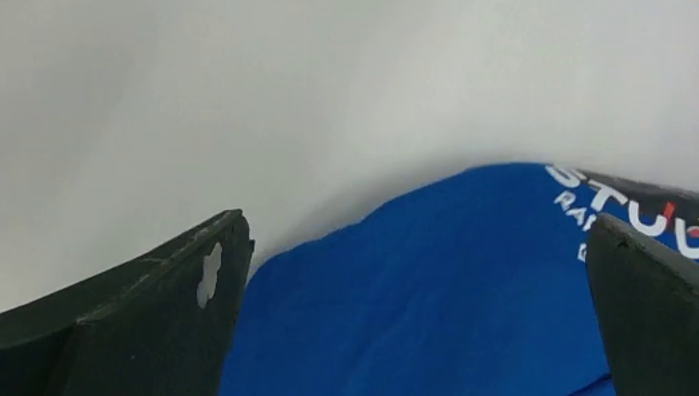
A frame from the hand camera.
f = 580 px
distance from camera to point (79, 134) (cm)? 32.8 cm
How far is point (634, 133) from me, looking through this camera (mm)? 515 mm
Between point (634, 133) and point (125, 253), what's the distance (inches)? 17.3 in
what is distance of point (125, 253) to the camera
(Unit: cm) 33.0 cm
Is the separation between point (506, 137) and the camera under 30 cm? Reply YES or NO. NO
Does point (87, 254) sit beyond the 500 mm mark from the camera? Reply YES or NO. NO
